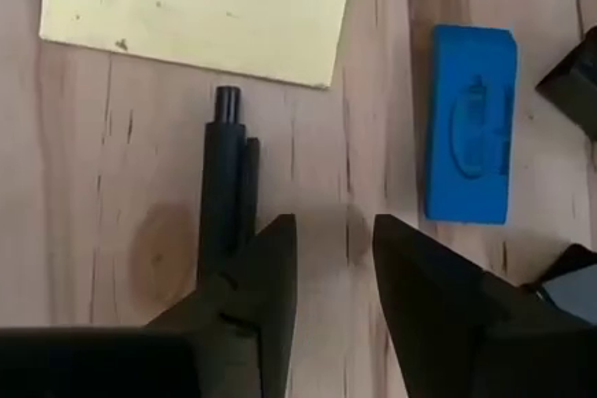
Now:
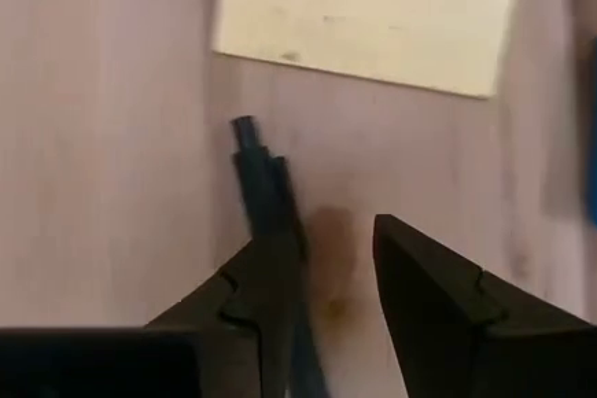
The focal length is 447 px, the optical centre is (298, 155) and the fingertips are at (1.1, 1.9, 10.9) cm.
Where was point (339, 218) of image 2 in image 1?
[175, 214]
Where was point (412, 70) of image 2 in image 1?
[249, 59]
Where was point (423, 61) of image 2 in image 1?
[260, 49]
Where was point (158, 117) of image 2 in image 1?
out of view
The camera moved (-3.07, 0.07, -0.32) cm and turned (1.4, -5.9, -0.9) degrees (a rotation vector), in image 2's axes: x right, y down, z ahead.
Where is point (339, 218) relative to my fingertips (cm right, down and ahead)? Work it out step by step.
Match in image 1: (175, 214)
Lens distortion: small
Without the rotation = (175, 214) rotated by (-1.4, 5.9, 0.9) degrees = (222, 222)
Shift in x = 222 - 339 = -117 px
Pixels from centre = 222 - 298 = -76 px
Depth = (focal length * move right - pixels from centre * move ahead) / shift = (447 * (-3.07) - (-76) * (-0.32)) / (-117) = (-1372.29 - 24.32) / (-117) = -1396.61 / (-117) = 11.9 cm
Right of the camera = (x - centre x) * depth / focal length = (339 - 298) * 11.9 / 447 = 1.1 cm
Down from the camera = (y - centre y) * depth / focal length = (218 - 155) * 11.9 / 447 = 1.7 cm
Offset = (right, down, depth) - fingertips = (1.1, 1.7, 11.9) - (1.1, 1.9, 10.9) = (0.0, -0.2, 1.0) cm
If I closed now, would that point be between the fingertips? maybe
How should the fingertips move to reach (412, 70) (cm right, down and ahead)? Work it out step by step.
Match in image 1: (249, 59)
Lens distortion: small
Without the rotation = (249, 59) rotated by (-1.4, 5.9, 0.9) degrees = (297, 71)
Shift in x = 297 - 412 = -115 px
Pixels from centre = 297 - 298 = -1 px
Depth = (focal length * move right - pixels from centre * move ahead) / shift = (447 * (-3.07) - (-1) * (-0.32)) / (-115) = (-1372.29 - 0.32) / (-115) = -1372.61 / (-115) = 11.9 cm
Right of the camera = (x - centre x) * depth / focal length = (412 - 298) * 11.9 / 447 = 3.0 cm
Down from the camera = (y - centre y) * depth / focal length = (70 - 155) * 11.9 / 447 = -2.3 cm
Offset = (right, down, depth) - fingertips = (3.0, -2.3, 11.9) - (1.1, 1.9, 10.9) = (1.9, -4.2, 1.0) cm
If I closed now, would that point be between the fingertips? no
